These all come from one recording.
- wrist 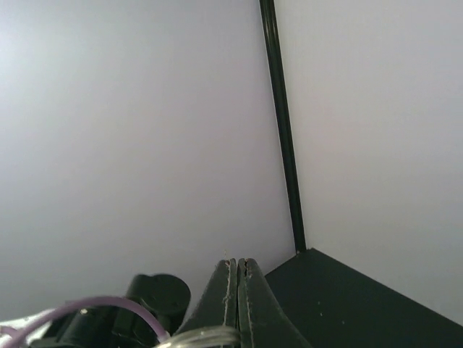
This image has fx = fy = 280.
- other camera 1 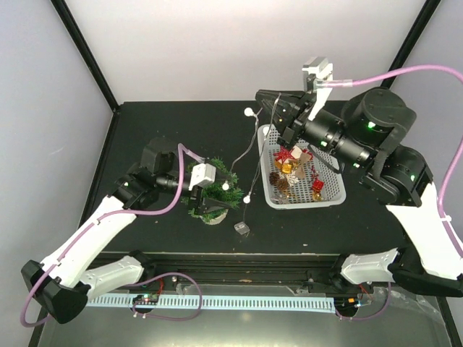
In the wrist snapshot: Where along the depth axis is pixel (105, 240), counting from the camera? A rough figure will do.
70cm.
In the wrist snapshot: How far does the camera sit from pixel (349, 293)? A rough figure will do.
81cm.
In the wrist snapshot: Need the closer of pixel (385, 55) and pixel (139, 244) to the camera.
Pixel (385, 55).
